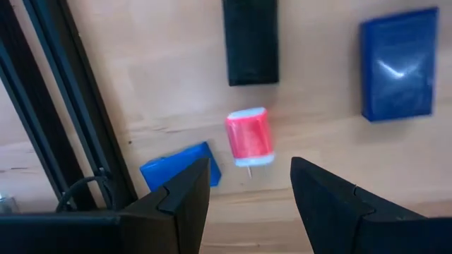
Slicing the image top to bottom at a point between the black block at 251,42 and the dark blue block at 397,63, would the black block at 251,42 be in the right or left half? Left
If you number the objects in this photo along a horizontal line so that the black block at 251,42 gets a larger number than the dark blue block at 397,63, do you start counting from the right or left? Right
